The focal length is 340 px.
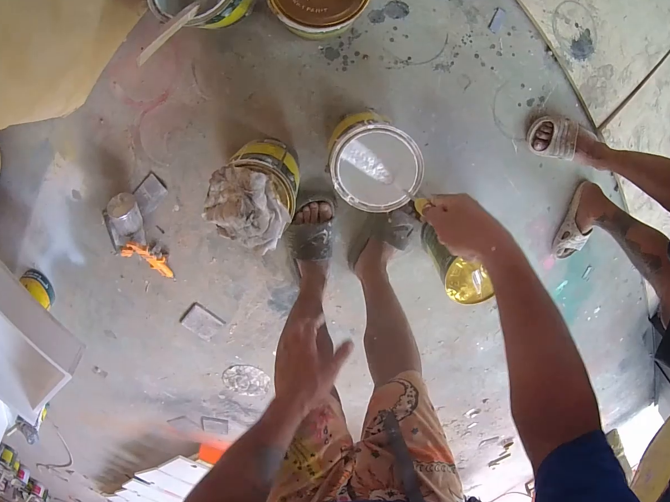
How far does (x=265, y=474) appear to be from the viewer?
13.33 inches

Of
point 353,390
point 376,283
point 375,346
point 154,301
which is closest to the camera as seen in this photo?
point 375,346

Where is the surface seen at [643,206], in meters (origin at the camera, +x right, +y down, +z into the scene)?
(1.104, -0.185, 0.851)

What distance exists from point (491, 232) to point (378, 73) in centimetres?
49.9

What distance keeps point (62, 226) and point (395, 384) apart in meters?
0.970

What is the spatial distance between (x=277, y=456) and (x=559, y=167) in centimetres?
95.9

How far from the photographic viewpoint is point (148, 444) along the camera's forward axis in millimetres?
1308

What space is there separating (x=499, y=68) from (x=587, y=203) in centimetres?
46.3

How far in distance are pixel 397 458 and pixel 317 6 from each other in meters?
0.697

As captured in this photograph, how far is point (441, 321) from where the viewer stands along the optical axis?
1071mm

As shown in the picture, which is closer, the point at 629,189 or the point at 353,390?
the point at 629,189

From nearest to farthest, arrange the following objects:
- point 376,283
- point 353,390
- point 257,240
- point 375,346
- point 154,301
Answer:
point 257,240
point 375,346
point 376,283
point 154,301
point 353,390

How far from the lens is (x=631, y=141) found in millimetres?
708

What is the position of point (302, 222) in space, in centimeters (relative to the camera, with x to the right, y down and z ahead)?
(-7.6, -6.9, 81.0)

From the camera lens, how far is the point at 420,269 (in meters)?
0.978

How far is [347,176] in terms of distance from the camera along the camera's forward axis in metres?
0.643

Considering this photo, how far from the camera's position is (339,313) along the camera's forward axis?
101.5 cm

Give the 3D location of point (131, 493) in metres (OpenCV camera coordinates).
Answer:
(-1.335, 1.527, 1.498)

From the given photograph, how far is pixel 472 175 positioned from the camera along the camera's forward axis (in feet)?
2.647

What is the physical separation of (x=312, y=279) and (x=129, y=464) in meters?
1.665

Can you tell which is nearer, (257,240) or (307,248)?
(257,240)

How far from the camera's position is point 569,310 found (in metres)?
1.106
